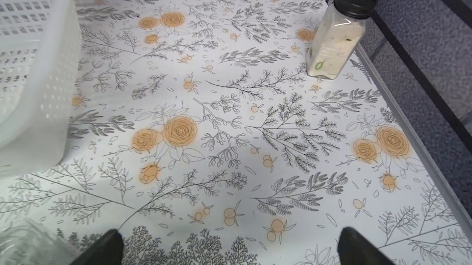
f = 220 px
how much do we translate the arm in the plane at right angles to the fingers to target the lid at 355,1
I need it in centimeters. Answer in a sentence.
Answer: Move 13.9cm to the right and 8.3cm up to align with the lid at 355,1.
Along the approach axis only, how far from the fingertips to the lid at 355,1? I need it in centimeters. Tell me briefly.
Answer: 21.0cm along the approach axis.
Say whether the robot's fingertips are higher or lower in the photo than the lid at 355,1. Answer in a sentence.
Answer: The robot's fingertips are lower in the photo.
